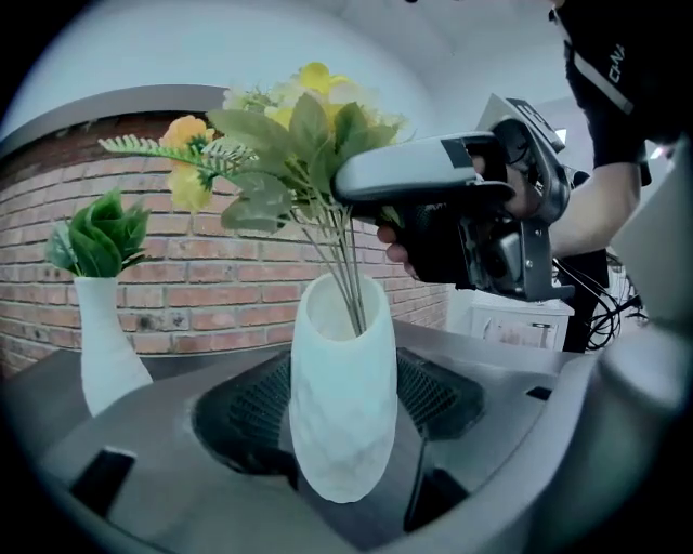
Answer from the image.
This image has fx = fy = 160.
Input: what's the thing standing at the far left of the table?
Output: it's a white vase with green leaves in it.
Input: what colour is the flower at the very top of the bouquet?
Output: it's yellow.
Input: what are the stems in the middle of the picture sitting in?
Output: they're in a white textured vase.
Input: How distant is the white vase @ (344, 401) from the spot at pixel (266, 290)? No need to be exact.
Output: Roughly 16 inches.
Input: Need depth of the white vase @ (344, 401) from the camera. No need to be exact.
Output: Roughly 3 inches.
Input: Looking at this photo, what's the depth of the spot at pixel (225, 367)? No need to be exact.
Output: Roughly 11 inches.
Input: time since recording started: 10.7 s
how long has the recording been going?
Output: it's been going for 10.7 s.
